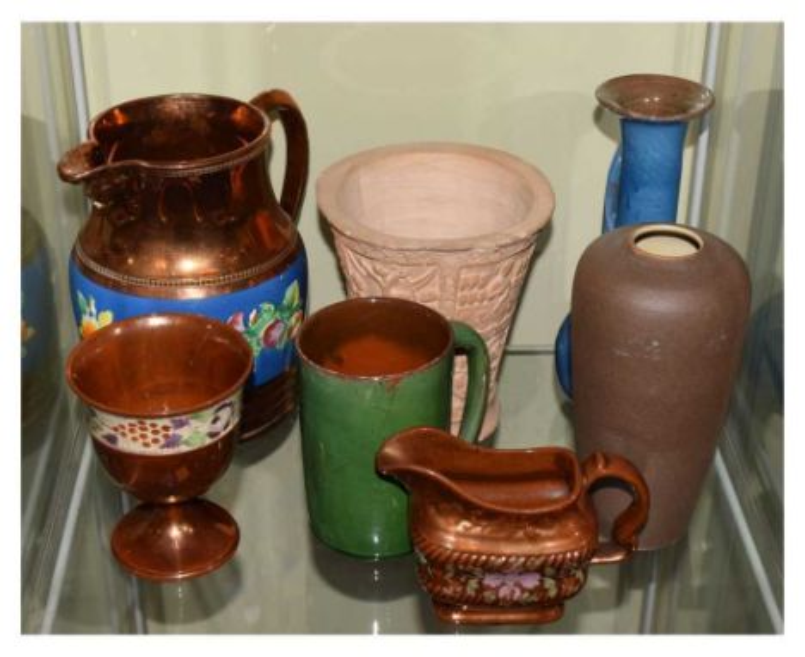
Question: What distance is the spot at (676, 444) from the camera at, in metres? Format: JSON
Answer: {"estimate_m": 1.118}

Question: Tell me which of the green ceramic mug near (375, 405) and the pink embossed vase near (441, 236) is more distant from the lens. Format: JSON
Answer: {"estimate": "pink embossed vase"}

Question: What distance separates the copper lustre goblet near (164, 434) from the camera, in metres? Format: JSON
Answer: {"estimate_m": 1.069}

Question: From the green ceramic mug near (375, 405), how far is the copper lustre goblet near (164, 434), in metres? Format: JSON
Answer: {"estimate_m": 0.103}

